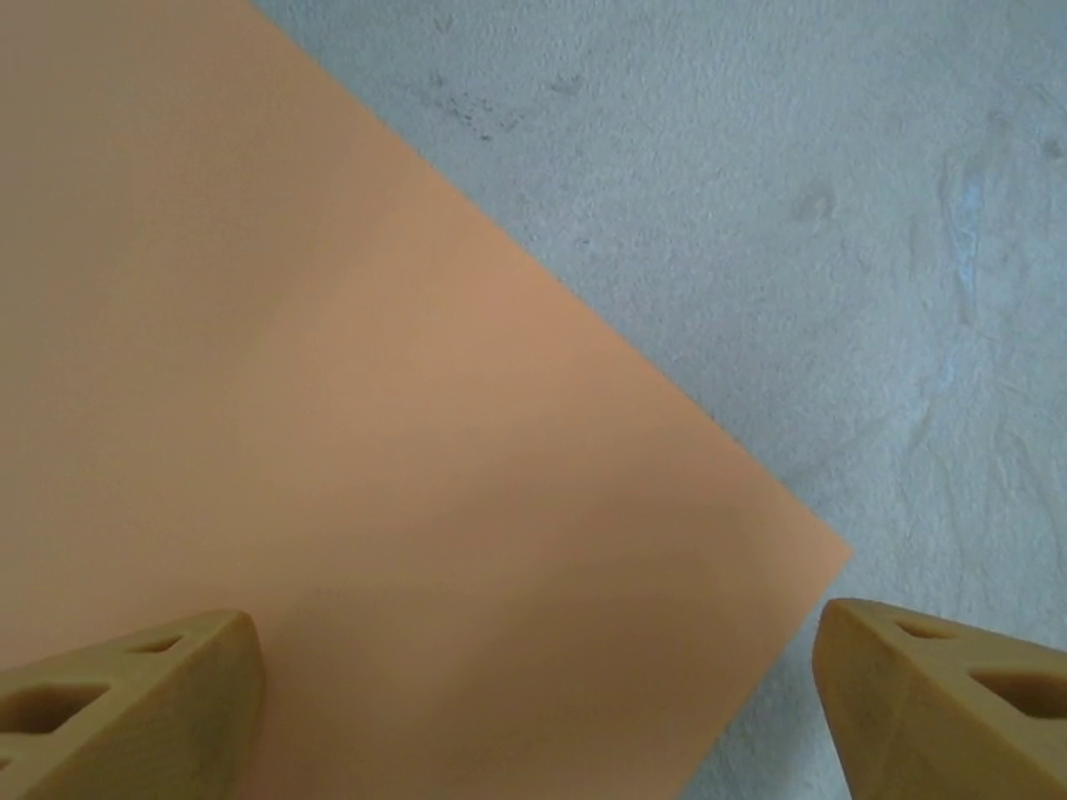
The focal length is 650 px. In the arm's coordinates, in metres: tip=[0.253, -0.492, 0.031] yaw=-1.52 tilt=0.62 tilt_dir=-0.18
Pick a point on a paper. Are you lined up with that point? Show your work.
Paper: pixel (305, 400)
Where the gripper would land if lowered vertically: (523, 621)
Offset right in the image ≈ -0.034 m
Offset up in the image ≈ 0.034 m
Image right, in the arm's axes = (cos(yaw), sin(yaw)) = (cos(-1.52), sin(-1.52)) = (0.051, -0.999)
Image up, in the arm's axes = (-sin(yaw), cos(yaw)) = (0.999, 0.051)
Move = offset right × image right + offset up × image up = -0.034 × (0.051, -0.999) + 0.034 × (0.999, 0.051) = (0.032, 0.036) m
New position = tip + move = (0.253, -0.492) + (0.032, 0.036) = (0.285, -0.456) m
Length of the move = √(0.032² + 0.036²) = 0.048 m
Lined up (within 0.02 m)? 0.048 ≥ 0.02, so no
